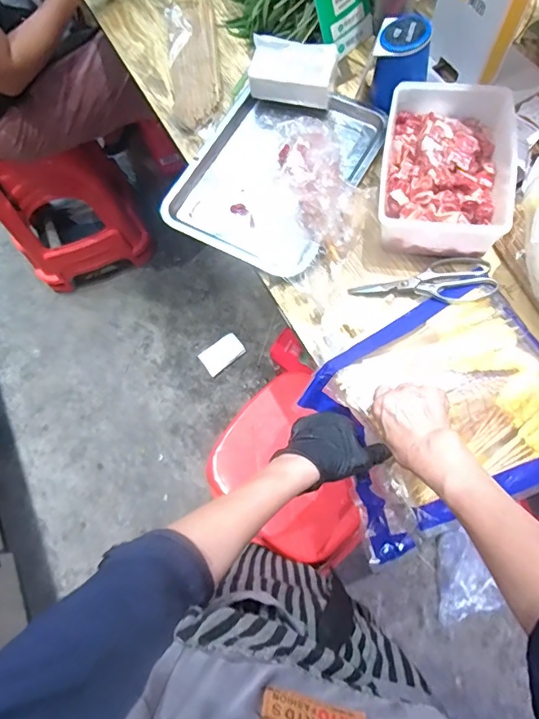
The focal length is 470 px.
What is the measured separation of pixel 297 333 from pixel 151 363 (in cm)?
81.0

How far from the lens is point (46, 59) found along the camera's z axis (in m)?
0.870

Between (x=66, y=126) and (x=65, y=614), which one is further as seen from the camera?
(x=66, y=126)

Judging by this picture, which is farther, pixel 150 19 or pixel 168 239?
pixel 168 239

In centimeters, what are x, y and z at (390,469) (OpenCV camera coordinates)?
(15.0, 13.6, 57.8)

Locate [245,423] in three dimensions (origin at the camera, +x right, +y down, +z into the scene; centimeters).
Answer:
(-4.2, 11.1, 81.7)

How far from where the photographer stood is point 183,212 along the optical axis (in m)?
0.727

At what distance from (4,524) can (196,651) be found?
4.065 ft

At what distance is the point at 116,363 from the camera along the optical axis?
55.02 inches

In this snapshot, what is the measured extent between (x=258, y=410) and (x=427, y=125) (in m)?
0.522

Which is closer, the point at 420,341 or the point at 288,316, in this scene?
the point at 420,341

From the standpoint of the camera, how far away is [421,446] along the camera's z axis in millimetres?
439

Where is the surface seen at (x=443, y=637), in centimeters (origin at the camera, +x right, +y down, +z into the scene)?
(41.2, 65.6, 112.3)

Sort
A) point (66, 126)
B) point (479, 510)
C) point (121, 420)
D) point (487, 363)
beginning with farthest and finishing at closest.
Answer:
point (121, 420) → point (66, 126) → point (487, 363) → point (479, 510)

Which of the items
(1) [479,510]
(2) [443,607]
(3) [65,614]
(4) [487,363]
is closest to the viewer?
(3) [65,614]

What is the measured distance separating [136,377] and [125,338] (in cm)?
13.6

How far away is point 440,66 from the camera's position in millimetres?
749

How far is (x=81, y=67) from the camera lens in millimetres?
909

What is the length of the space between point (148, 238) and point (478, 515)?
1.264 metres

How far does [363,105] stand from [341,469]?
0.590 m

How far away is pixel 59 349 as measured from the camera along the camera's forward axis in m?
1.430

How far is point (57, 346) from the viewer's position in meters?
1.434

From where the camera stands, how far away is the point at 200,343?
4.576 feet
